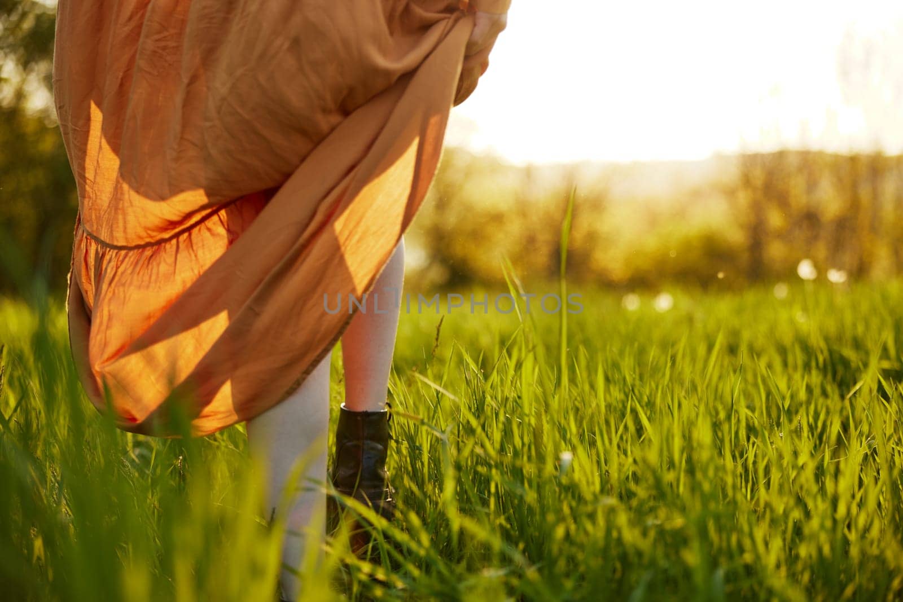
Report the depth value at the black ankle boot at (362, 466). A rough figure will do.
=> 164 cm from the camera.
